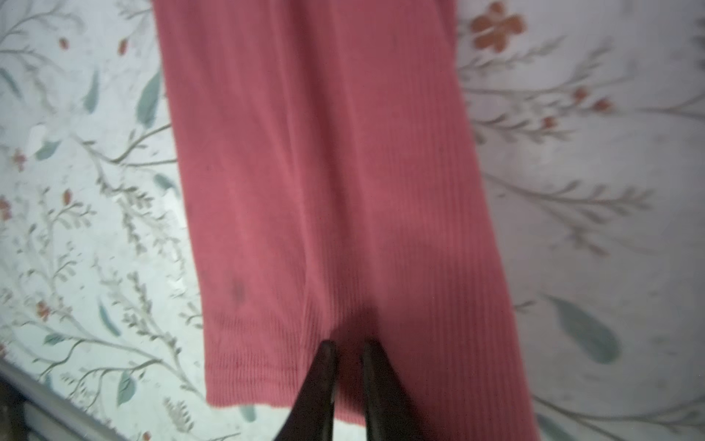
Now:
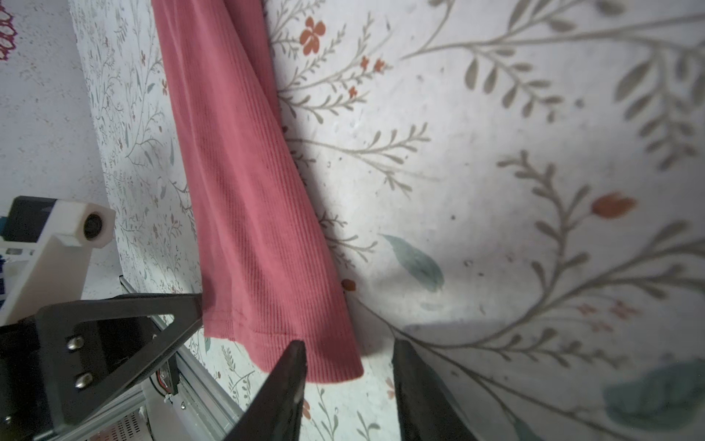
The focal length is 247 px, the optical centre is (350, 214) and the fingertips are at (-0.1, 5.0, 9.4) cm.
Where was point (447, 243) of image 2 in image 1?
[640, 299]
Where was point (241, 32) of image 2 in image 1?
out of view
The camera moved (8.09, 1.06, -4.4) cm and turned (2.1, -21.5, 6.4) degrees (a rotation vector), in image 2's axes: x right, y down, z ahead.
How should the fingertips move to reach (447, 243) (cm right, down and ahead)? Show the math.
Match in image 1: (640, 299)
Lens distortion: small
Corrected for the turn = (640, 299) rotated by (-2.1, 21.5, -6.4) degrees = (1110, 327)
Disparity in x = 1110 - 447 = 663 px
Pixels from centre = 1110 - 350 = 760 px
Depth = (focal length × move right - pixels from centre × move ahead) / disparity = (247 × 8.09 - 760 × (-4.4)) / 663 = (1998.23 - (-3344)) / 663 = 5342.23 / 663 = 8.1 cm
Right of the camera = (x - centre x) × depth / focal length = (447 - 350) × 8.1 / 247 = 3.2 cm
Down from the camera = (y - centre y) × depth / focal length = (243 - 214) × 8.1 / 247 = 1.0 cm
Offset = (right, down, depth) - fingertips = (3.2, 1.0, 8.1) - (-0.1, 5.0, 9.4) = (3.3, -4.0, -1.3) cm
Between the fingers? no
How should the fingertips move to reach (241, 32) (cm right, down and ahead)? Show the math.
Match in image 1: out of view, so can't triangulate
Depth by eye ≈ 12.0 cm
Right of the camera ≈ -5.3 cm
Down from the camera ≈ -8.3 cm
Offset = (right, down, depth) - fingertips = (-5.3, -8.3, 12.0) - (-0.1, 5.0, 9.4) = (-5.2, -13.3, 2.6) cm
Between the fingers? no
